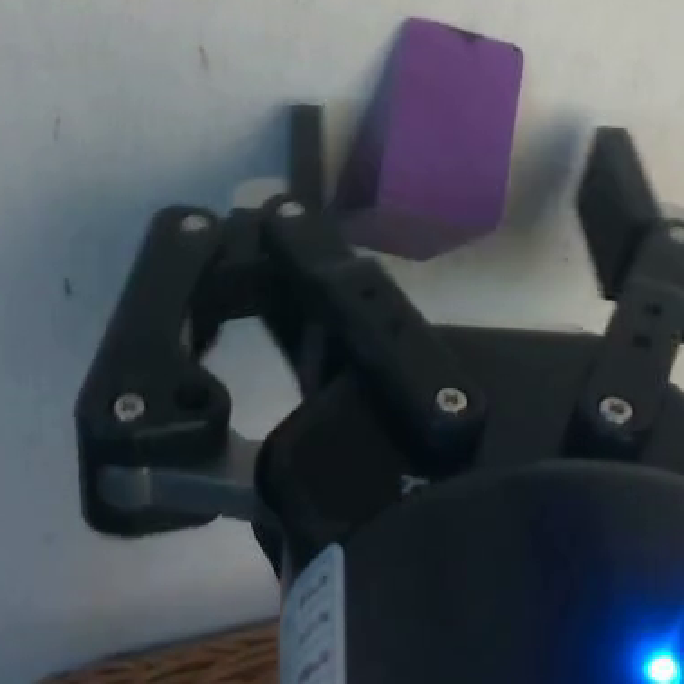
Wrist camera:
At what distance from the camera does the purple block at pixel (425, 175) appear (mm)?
Approx. 224 mm.

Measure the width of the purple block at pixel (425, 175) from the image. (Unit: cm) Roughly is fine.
Approx. 3 cm.

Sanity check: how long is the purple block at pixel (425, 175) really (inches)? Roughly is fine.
Approx. 2 in.

